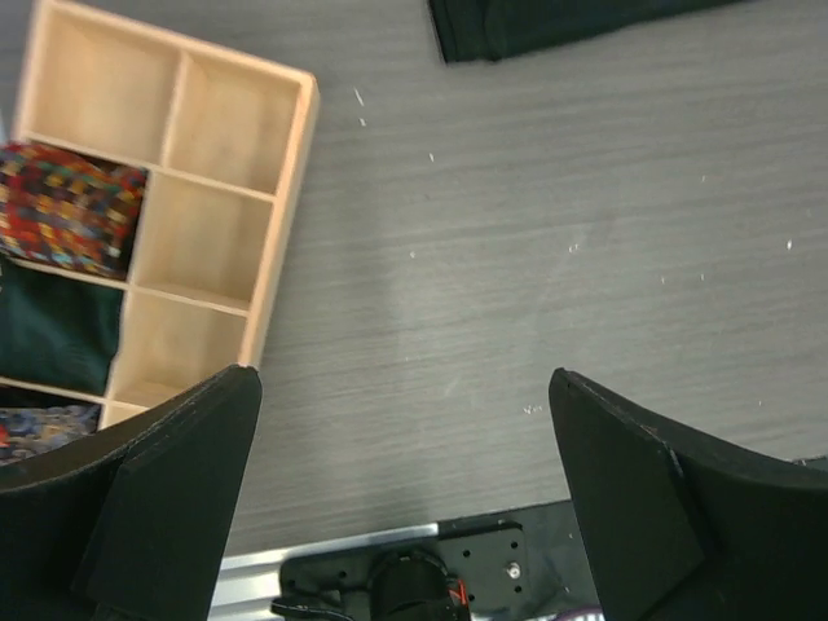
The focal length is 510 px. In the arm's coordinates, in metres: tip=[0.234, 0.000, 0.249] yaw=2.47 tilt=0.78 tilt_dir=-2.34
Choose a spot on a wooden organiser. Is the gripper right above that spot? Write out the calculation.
Wooden organiser: pixel (117, 89)
Where the gripper would land: (375, 306)
Error right in the picture ≈ -0.175 m
Error up in the picture ≈ 0.151 m
Picture right, in the arm's axes = (cos(yaw), sin(yaw)) = (cos(2.47), sin(2.47)) = (-0.783, 0.622)
Picture up, in the arm's axes = (-sin(yaw), cos(yaw)) = (-0.622, -0.783)
Move = error right × picture right + error up × picture up = -0.175 × (-0.783, 0.622) + 0.151 × (-0.622, -0.783) = (0.043, -0.227) m
Goal = tip + move = (0.234, 0.000) + (0.043, -0.227) = (0.277, -0.227) m
Length of the move = √(0.043² + (-0.227)²) = 0.231 m
Lined up (within 0.02 m)? 0.231 ≥ 0.02, so no
